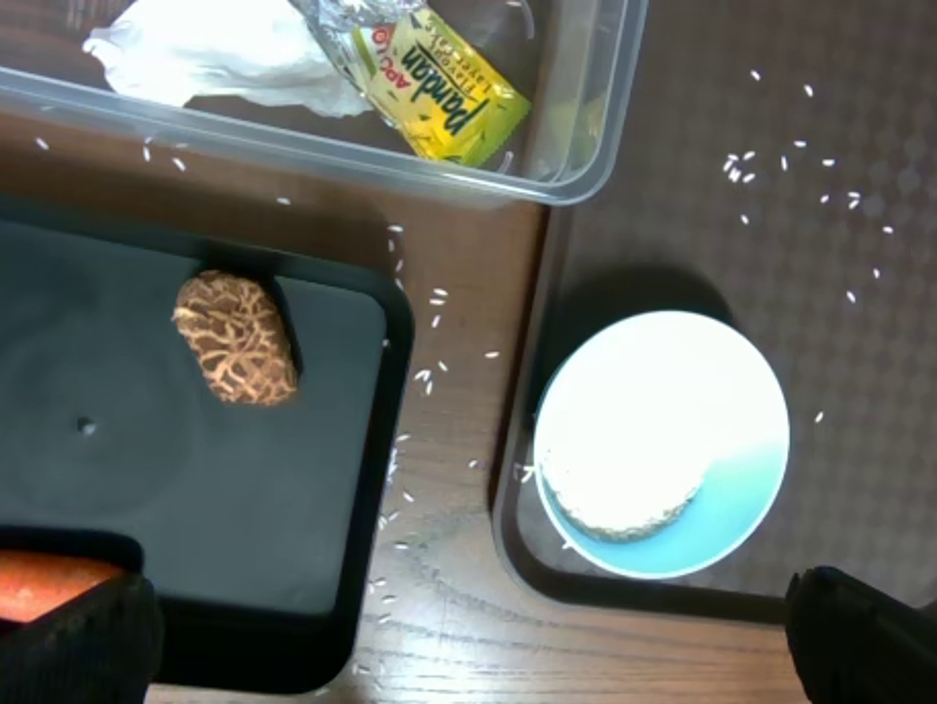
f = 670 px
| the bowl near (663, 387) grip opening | 11.6 centimetres |
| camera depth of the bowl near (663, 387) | 32.2 centimetres |
